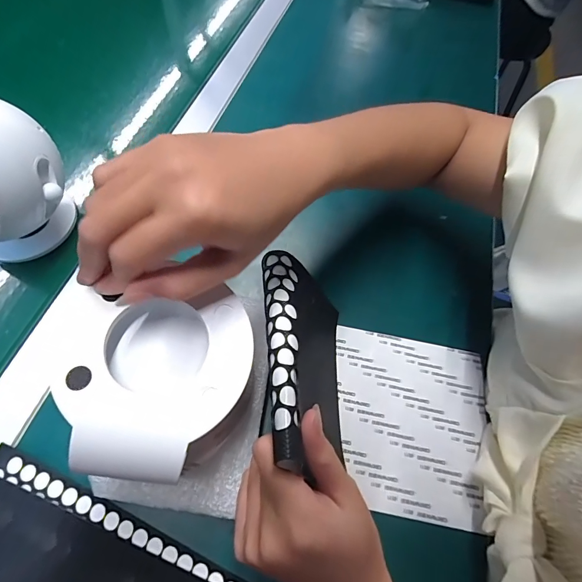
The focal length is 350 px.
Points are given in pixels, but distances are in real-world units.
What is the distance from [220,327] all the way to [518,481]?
0.208 m

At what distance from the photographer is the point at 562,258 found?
8.69 inches

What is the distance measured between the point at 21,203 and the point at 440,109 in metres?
0.342

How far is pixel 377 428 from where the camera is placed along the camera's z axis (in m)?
0.302

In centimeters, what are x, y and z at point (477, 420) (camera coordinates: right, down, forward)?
(15.2, 10.4, 31.5)

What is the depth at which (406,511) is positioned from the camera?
28.2 cm

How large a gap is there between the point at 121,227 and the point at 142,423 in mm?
89

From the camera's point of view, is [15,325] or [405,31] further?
[405,31]

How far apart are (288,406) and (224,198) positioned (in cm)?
10.6

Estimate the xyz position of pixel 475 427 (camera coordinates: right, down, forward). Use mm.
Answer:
(149, 109, 312)

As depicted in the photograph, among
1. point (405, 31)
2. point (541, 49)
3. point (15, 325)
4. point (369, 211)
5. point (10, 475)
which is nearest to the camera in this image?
point (10, 475)

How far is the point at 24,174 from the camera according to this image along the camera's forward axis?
0.250 meters

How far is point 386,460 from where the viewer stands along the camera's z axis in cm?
29.4

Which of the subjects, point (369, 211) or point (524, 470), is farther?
point (369, 211)

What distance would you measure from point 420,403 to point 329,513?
16.3 cm

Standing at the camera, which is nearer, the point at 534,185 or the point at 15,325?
the point at 534,185

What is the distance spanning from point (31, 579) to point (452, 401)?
0.324 m

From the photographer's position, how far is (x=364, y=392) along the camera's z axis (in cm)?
31.2

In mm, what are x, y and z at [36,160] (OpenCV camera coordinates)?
(-199, -103, 256)

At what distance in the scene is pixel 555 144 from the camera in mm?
216

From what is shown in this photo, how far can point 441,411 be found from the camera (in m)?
0.315

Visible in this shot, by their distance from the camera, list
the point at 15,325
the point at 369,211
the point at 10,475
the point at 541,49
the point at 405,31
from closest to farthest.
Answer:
the point at 10,475 → the point at 15,325 → the point at 369,211 → the point at 405,31 → the point at 541,49

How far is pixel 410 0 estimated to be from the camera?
580mm
